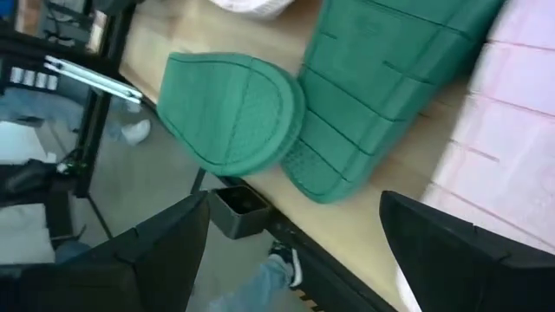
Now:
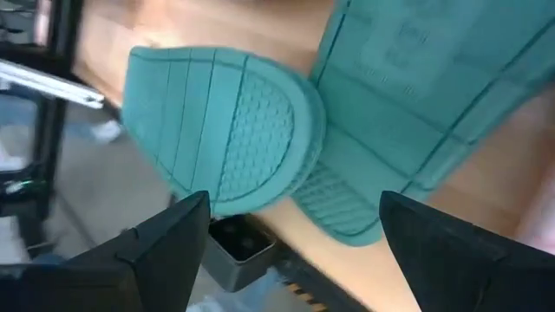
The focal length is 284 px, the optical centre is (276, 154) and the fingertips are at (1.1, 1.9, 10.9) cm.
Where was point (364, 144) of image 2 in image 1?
[328, 122]
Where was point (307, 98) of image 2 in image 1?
[292, 89]
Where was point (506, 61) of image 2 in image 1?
[410, 64]
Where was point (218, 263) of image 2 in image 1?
[223, 216]
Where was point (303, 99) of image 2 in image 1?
[289, 89]
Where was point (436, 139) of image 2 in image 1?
[372, 118]
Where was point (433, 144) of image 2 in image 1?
[370, 121]
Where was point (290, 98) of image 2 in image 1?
[279, 89]
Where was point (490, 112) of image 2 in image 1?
[402, 98]
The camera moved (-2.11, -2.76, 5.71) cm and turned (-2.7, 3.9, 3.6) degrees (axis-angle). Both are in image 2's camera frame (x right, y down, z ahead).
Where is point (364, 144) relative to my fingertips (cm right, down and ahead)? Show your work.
Same point in image 1: (328, 122)
Lens distortion: small
With the camera's turn undone = (328, 122) rotated by (2.7, -3.9, -3.6) degrees = (306, 106)
Parallax in x = 306 - 364 = -58 px
Pixels from centre = 306 - 276 = 30 px
Depth = (focal length · move right - pixels from centre · move ahead) / parallax = (284 · (-2.11) - 30 · 5.71) / (-58) = (-599.24 - 171.3) / (-58) = -770.54 / (-58) = 13.3 cm
Right of the camera = (x - centre x) · depth / focal length = (364 - 276) · 13.3 / 284 = 4.1 cm
Down from the camera = (y - centre y) · depth / focal length = (144 - 154) · 13.3 / 284 = -0.5 cm
From the fingertips = (right, down, depth) - fingertips = (4.1, -0.5, 13.3) - (1.1, 1.9, 10.9) = (3.0, -2.4, 2.4) cm
Between the fingers? no
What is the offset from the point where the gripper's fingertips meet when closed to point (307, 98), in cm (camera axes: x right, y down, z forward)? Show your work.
Same point in image 1: (292, 89)
Lens distortion: small
With the camera's turn undone = (292, 89) rotated by (2.7, -3.9, -3.6) degrees = (268, 75)
Parallax in x = 268 - 307 = -39 px
Pixels from centre = 268 - 276 = -8 px
Depth = (focal length · move right - pixels from centre · move ahead) / parallax = (284 · (-2.11) - (-8) · 5.71) / (-39) = (-599.24 - (-45.68)) / (-39) = -553.56 / (-39) = 14.2 cm
Right of the camera = (x - centre x) · depth / focal length = (307 - 276) · 14.2 / 284 = 1.6 cm
Down from the camera = (y - centre y) · depth / focal length = (98 - 154) · 14.2 / 284 = -2.8 cm
From the fingertips = (right, down, depth) - fingertips = (1.6, -2.8, 14.2) - (1.1, 1.9, 10.9) = (0.5, -4.7, 3.3) cm
Between the fingers? no
